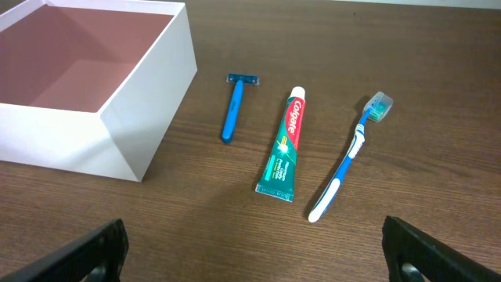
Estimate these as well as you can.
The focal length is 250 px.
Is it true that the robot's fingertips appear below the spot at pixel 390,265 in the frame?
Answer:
no
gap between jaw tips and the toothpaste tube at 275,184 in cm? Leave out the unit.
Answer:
14.2
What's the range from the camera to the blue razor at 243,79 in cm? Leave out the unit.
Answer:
33.9
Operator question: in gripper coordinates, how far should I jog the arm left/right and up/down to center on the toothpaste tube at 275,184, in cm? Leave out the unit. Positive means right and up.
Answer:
(2.5, -6.3)
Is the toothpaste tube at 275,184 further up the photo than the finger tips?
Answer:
yes
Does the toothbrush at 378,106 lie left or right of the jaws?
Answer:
right
